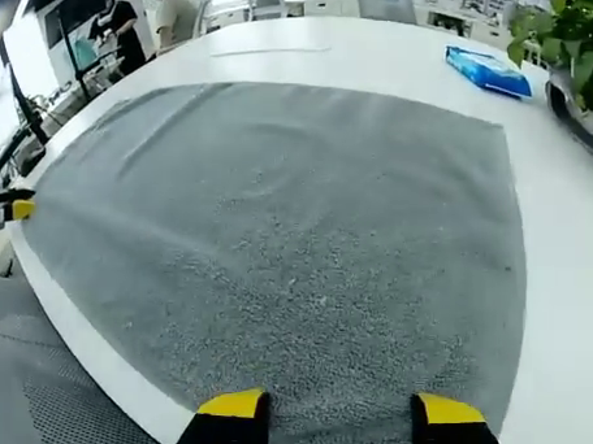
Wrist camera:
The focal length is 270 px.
Need depth of the spot at pixel [147, 230] from the camera. I need it in m. Leave out the unit.
=> 0.193
Length of the straight line joining the spot at pixel [405, 37] and the spot at pixel [225, 369]? I need it in m. Leave out the unit.
=> 0.796
Tell me how much more distant the spot at pixel [332, 61] is than the spot at pixel [225, 369]. I need it in m. Leave out the unit.
=> 0.279
What's the depth to the spot at pixel [483, 313]? I need it in m. Leave out the unit.
=> 0.118
Need depth of the spot at pixel [405, 37] from the camera. I need it in m. Leave out the unit.
=> 0.571
how far away is the spot at pixel [483, 313] from the spot at pixel [147, 230]
I need it in m. Leave out the unit.
=> 0.235
Distance to the spot at pixel [220, 74] exceeds distance to the spot at pixel [255, 399] by how much? I need it in m. Leave out the unit.
=> 0.337
